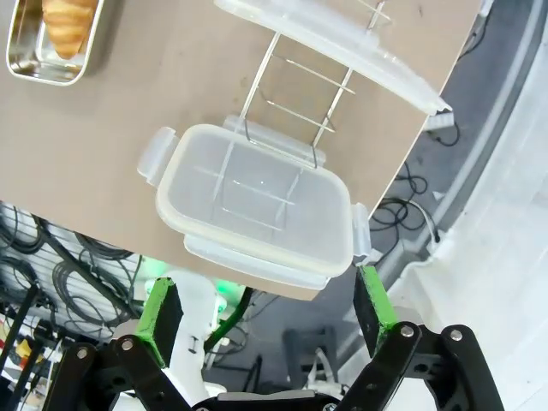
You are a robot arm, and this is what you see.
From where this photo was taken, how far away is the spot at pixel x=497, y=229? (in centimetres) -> 113.4 centimetres.
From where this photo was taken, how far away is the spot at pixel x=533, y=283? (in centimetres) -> 87.3 centimetres.
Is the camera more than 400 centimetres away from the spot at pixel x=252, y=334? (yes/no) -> No.
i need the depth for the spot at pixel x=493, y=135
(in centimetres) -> 123.9 centimetres.
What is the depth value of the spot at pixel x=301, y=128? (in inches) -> 13.9 inches.
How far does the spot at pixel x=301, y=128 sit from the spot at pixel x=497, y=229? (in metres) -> 1.249 metres.
